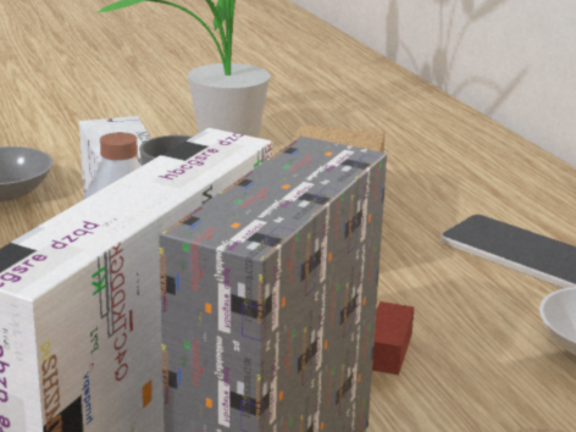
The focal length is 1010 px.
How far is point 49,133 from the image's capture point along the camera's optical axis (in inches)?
49.95

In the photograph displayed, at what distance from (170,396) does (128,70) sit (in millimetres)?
1010

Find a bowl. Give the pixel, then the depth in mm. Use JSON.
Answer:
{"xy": [1, 171], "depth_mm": 1131}

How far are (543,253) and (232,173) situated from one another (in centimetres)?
40.6

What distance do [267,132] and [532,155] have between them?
332 mm

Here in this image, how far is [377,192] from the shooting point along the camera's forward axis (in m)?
0.653

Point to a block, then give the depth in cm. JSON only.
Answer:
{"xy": [392, 336], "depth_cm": 80.8}

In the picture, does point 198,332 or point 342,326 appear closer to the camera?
point 198,332

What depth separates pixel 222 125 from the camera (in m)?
1.197

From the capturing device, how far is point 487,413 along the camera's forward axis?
0.765 m

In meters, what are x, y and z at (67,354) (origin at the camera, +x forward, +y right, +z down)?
(0.574, -0.125, 0.078)

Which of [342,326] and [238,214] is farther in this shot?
[342,326]

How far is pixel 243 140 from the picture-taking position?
2.470 ft

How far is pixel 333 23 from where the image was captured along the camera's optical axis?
1804mm

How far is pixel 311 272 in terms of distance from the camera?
0.579 metres

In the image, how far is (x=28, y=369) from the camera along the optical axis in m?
0.555

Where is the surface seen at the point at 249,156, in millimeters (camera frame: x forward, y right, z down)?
(726, -28, -43)

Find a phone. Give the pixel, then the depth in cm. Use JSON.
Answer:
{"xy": [527, 252], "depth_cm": 98.9}

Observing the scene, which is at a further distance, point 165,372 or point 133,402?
point 133,402

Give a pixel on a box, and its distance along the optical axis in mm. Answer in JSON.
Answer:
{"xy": [270, 338], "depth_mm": 545}

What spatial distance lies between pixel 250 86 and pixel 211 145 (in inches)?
17.57
